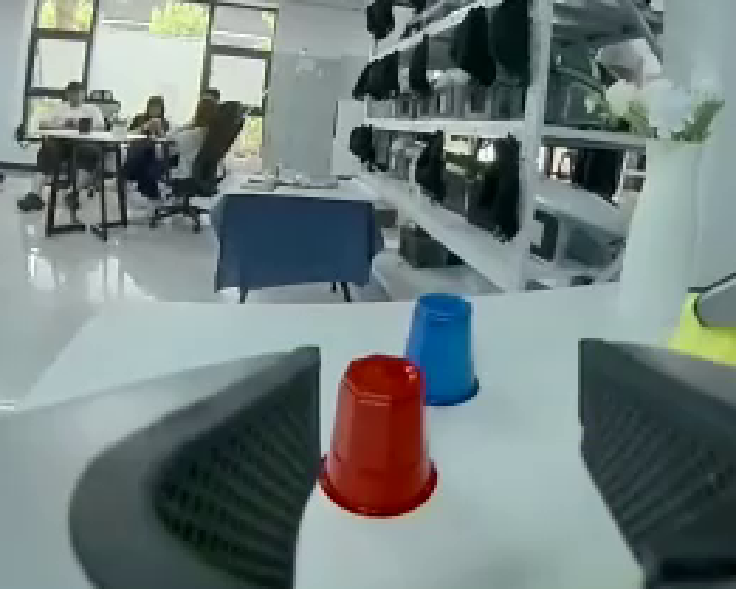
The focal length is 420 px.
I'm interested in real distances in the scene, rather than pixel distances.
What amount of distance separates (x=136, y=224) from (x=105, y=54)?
2.368 metres

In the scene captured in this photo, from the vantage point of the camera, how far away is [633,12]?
0.909 m

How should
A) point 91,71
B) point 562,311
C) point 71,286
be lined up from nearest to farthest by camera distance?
point 562,311, point 71,286, point 91,71

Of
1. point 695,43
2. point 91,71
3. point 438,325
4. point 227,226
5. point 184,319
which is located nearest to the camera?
point 438,325

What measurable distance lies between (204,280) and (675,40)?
2681 mm

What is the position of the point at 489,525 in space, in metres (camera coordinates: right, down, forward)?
(0.066, 0.141, 0.252)

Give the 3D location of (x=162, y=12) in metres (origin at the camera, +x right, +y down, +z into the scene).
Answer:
(-2.519, -2.985, 3.999)

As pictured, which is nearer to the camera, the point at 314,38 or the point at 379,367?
the point at 379,367

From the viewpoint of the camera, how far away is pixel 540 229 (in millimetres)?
1240

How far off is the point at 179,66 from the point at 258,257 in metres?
3.845

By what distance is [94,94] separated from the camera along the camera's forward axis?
4.269 meters

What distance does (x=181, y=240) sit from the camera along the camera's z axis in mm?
3292

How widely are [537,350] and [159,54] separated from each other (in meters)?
5.284

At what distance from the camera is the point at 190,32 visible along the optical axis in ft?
13.644

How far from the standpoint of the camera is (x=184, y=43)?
4196 millimetres

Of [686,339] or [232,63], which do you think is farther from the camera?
[232,63]

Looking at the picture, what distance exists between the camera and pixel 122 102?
4367mm

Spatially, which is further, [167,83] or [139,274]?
[167,83]

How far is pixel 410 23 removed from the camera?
1937mm

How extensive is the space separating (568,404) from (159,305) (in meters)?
0.436

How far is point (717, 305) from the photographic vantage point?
0.721ft

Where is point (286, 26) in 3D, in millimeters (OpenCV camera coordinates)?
(-1058, -2973, 4234)

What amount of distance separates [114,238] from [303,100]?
9.256 feet
